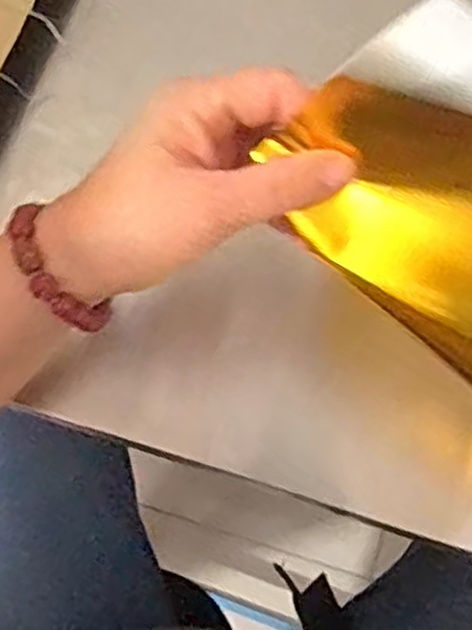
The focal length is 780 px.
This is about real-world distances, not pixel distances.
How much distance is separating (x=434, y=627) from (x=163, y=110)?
378 millimetres

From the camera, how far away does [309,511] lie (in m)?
1.013

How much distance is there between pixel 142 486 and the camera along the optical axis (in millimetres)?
1026

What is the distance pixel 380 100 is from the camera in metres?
0.290

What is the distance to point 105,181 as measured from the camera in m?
0.301

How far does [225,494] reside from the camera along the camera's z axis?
1.039 metres

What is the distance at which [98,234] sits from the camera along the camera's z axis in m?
0.299

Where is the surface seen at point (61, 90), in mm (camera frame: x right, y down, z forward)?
(-103, -133, 452)

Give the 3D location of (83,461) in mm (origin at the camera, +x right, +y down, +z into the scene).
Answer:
(-103, 98, 536)

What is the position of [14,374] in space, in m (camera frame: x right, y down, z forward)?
(-0.098, 0.025, 0.347)

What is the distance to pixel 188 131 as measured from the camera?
29.5 cm

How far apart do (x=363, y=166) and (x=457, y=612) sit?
327 millimetres

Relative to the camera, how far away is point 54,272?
30.7 cm

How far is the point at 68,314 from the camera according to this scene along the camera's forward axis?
0.314 meters
